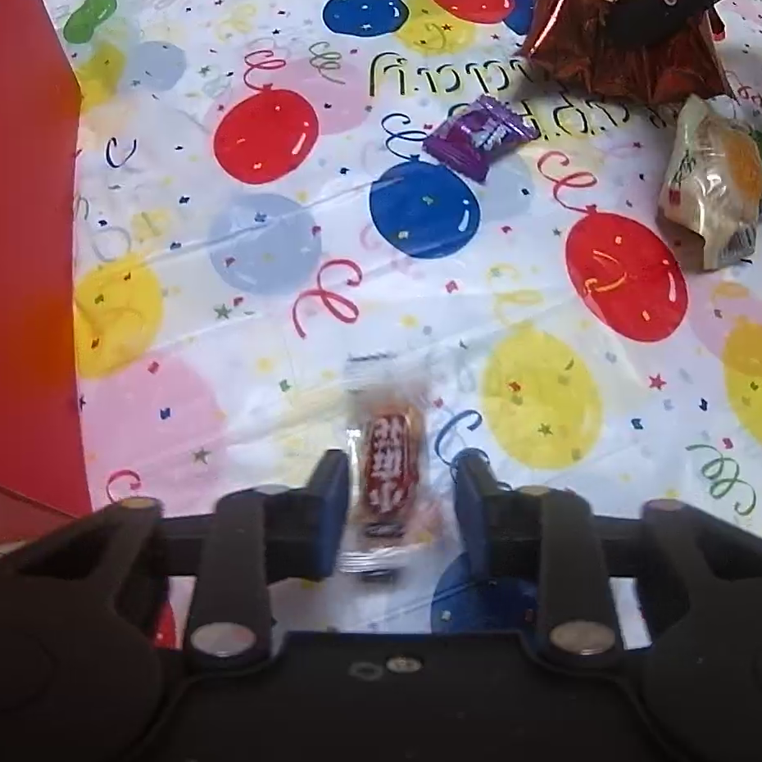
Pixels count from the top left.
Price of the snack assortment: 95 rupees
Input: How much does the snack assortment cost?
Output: 95 rupees
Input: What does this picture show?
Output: A dark two-fingered gripper is positioned around a small wrapped snack on a colourful party tablecloth, with other wrapped items farther back.
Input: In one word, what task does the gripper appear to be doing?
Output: Grasping
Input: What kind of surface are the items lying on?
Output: They are lying on a white tablecloth printed with colourful balloons, streamers and confetti.
Input: Is the purple Alpenliebe candy at 481,137 more than 1 cm in width?
Output: Yes.
